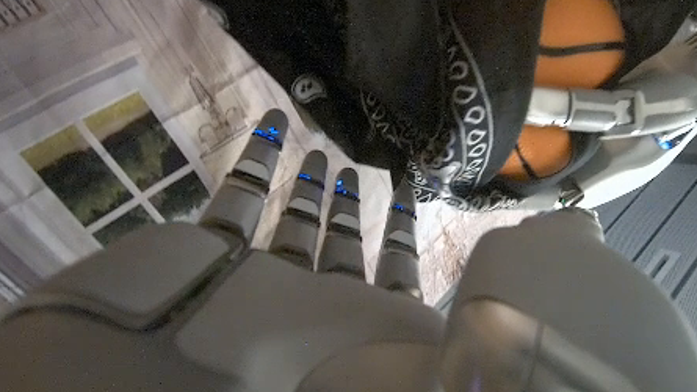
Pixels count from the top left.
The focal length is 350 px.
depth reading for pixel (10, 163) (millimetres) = 527
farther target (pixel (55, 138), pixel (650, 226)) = pixel (650, 226)
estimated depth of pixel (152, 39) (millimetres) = 560
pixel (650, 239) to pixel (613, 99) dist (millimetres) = 1862
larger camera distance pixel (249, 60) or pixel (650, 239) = pixel (650, 239)
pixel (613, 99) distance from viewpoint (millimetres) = 179
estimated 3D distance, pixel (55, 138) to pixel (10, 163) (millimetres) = 58
